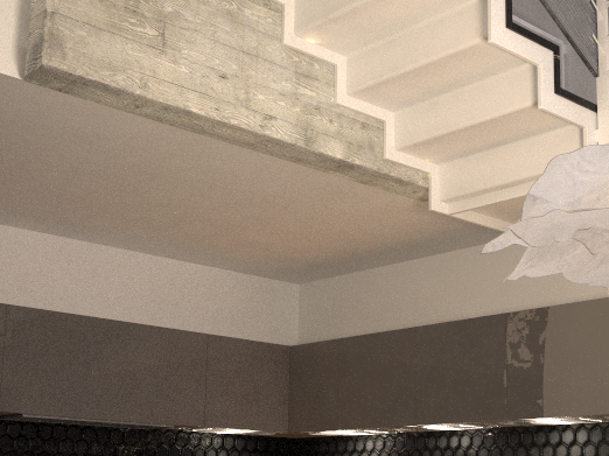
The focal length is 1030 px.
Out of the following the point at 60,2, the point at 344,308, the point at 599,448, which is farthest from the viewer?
the point at 344,308

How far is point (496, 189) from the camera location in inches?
177

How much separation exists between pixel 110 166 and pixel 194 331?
4.99 ft

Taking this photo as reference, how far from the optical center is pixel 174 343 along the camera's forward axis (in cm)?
568

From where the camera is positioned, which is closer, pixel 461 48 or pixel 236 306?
pixel 461 48

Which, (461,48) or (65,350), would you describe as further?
(65,350)

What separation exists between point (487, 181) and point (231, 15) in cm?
130

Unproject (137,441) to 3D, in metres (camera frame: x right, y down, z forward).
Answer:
(-0.95, 1.21, 5.80)

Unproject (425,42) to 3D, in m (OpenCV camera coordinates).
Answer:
(0.47, -0.72, 4.10)

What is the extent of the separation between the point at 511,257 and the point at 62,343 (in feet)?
7.86

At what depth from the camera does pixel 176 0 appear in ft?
12.9

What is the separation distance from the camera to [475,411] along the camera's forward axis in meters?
5.05

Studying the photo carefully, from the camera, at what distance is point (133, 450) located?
577 cm

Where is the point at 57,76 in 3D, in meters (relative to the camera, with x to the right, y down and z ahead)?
(-0.84, -0.51, 3.60)

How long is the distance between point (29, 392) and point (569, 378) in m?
2.60

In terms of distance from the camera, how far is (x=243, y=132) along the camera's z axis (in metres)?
4.08

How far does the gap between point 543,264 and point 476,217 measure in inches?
116

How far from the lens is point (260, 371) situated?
604cm

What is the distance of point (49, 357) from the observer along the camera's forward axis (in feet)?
17.0

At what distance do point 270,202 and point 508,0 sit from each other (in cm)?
163

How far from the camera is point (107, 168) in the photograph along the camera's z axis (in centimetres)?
457

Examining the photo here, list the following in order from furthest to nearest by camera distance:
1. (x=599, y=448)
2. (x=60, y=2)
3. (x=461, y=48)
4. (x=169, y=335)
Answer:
(x=169, y=335)
(x=599, y=448)
(x=461, y=48)
(x=60, y=2)

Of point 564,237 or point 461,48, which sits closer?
point 564,237
